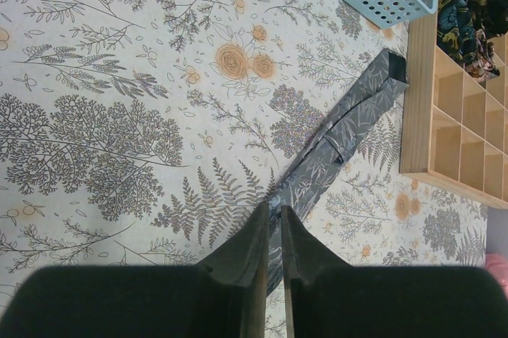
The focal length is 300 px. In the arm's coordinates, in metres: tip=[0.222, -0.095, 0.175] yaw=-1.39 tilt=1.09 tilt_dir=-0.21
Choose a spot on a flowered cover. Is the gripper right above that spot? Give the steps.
Flowered cover: pixel (157, 100)
Where the gripper would land: (172, 204)
Error right in the picture ≈ -0.018 m
Error up in the picture ≈ 0.098 m
Picture right, in the arm's axes = (cos(yaw), sin(yaw)) = (cos(-1.39), sin(-1.39)) = (0.180, -0.984)
Picture up, in the arm's axes = (-sin(yaw), cos(yaw)) = (0.984, 0.180)
Move = error right × picture right + error up × picture up = -0.018 × (0.180, -0.984) + 0.098 × (0.984, 0.180) = (0.093, 0.035) m
Goal = tip + move = (0.222, -0.095) + (0.093, 0.035) = (0.315, -0.060) m
Length of the move = √(0.093² + 0.035²) = 0.099 m
Lined up (within 0.02 m)? 0.099 ≥ 0.02, so no
